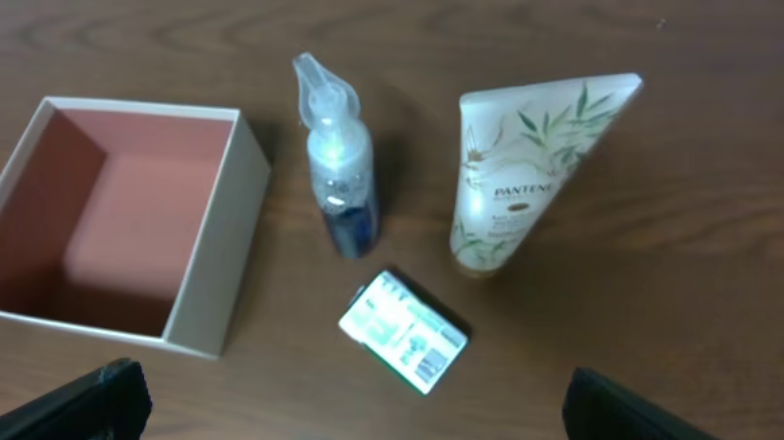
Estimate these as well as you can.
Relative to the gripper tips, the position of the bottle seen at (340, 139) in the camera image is higher.
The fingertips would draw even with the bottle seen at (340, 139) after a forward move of 205 mm.
